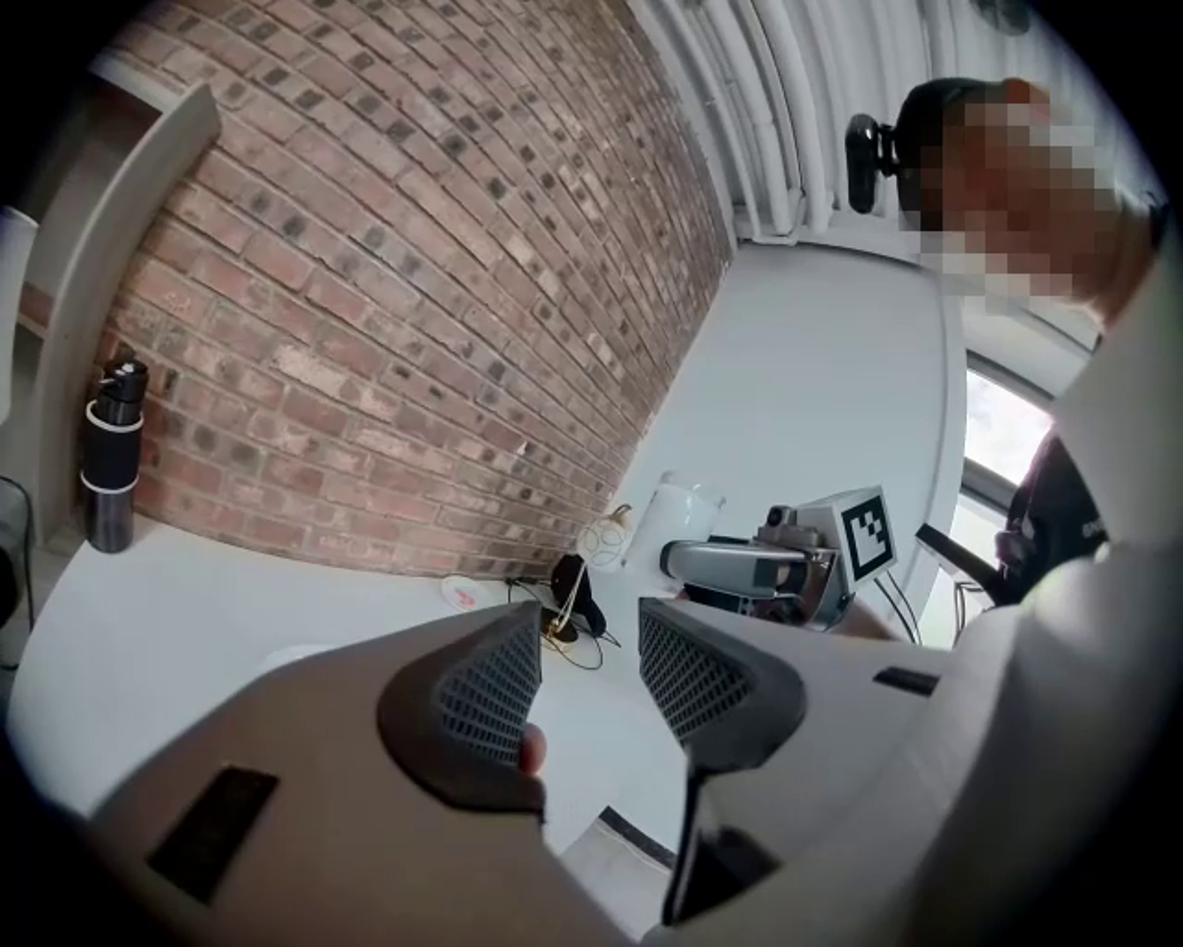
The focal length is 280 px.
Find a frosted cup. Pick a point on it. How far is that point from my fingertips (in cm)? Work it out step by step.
Where the fingertips would meet: pixel (606, 595), depth ≈ 11.0 cm
Frosted cup: pixel (684, 507), depth ≈ 19.2 cm
Forward = object depth − fingertip depth = 19.2 − 11.0 = 8.2 cm
Right of the fingertips ≈ 6.2 cm
Down from the fingertips ≈ -2.5 cm
Straight-line distance = √(forward² + right² + down²) = √(8.2² + 6.2² + (-2.5)²) = 10.6 cm
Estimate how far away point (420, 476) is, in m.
0.530
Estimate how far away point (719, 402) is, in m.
1.045
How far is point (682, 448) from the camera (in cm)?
106.1
